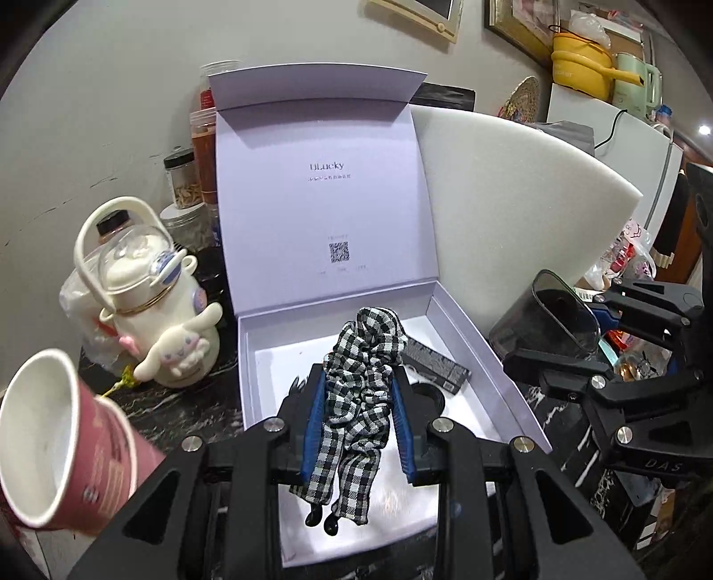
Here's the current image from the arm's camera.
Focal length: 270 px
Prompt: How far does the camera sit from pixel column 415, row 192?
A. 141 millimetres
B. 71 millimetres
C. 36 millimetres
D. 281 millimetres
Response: D. 281 millimetres

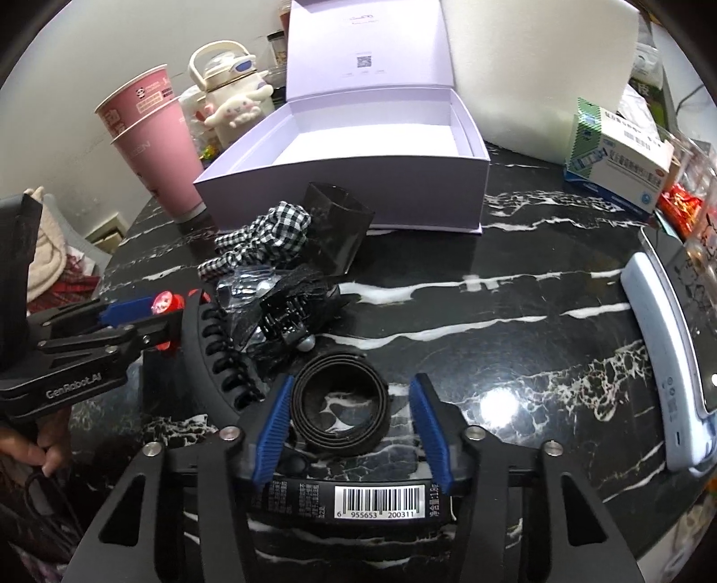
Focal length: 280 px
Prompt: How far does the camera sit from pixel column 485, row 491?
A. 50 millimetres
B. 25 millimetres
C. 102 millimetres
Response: A. 50 millimetres

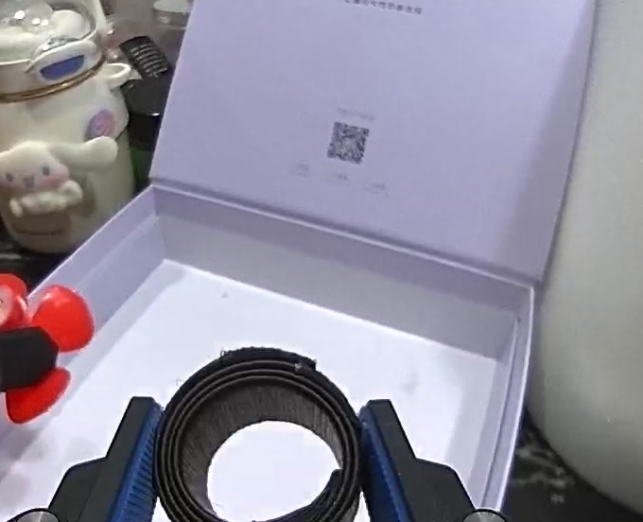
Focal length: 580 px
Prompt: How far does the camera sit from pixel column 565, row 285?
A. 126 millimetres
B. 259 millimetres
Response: B. 259 millimetres

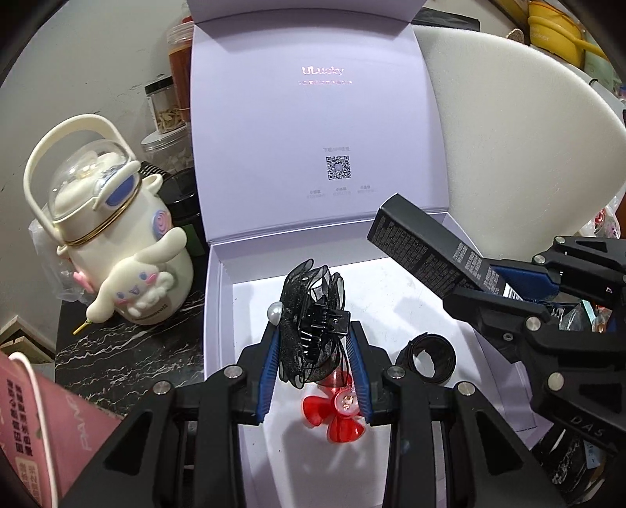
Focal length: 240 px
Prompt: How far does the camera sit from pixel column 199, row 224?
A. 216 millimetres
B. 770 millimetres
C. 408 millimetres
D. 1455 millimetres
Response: A. 216 millimetres

